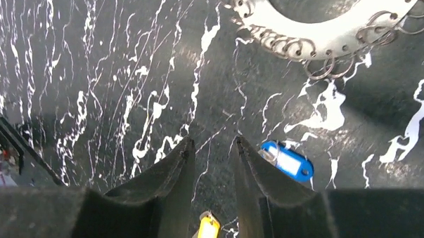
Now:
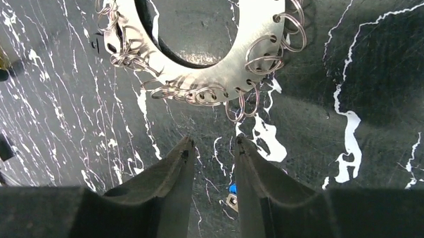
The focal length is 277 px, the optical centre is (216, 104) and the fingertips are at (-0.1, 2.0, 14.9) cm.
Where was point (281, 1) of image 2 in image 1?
out of view
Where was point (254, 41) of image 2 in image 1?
[376, 12]
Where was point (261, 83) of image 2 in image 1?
[352, 54]
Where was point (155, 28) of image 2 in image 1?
out of view
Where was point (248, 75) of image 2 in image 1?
[349, 42]
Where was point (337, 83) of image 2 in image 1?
out of view
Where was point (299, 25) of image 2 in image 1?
out of view
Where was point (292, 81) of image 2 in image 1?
[385, 59]
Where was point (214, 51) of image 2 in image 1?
[322, 12]
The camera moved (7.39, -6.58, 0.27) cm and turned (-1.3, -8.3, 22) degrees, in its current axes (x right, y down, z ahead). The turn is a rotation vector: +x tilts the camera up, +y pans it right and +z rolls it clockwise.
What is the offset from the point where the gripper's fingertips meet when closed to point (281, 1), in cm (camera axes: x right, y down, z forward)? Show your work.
In image 1: out of view, so can't triangulate
Depth: about 14.0 cm
Right of the camera = (x - centre x) * depth / focal length = (281 - 216) * 14.0 / 277 = 3.3 cm
Down from the camera = (y - centre y) * depth / focal length = (1 - 104) * 14.0 / 277 = -5.2 cm
Offset = (right, down, depth) - fingertips = (3.3, -5.2, 14.0) - (-0.1, 2.0, 14.9) = (3.4, -7.2, -0.9) cm
Is that point where the fingertips would close? no
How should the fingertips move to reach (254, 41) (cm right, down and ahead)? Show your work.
In image 1: (376, 12)
Lens distortion: small
Corrected for the turn = (376, 12) rotated by (1.3, 8.3, -22) degrees = (381, -71)
Shift in x = 381 - 254 = 127 px
Pixels from centre = 381 - 216 = 165 px
Depth = (focal length * move right - pixels from centre * move ahead) / shift = (277 * 7.39 - 165 * 0.27) / 127 = (2047.03 - 44.55) / 127 = 2002.48 / 127 = 15.8 cm
Right of the camera = (x - centre x) * depth / focal length = (254 - 216) * 15.8 / 277 = 2.2 cm
Down from the camera = (y - centre y) * depth / focal length = (41 - 104) * 15.8 / 277 = -3.6 cm
Offset = (right, down, depth) - fingertips = (2.2, -3.6, 15.8) - (-0.1, 2.0, 14.9) = (2.3, -5.6, 0.9) cm
Is that point where the fingertips would close? no
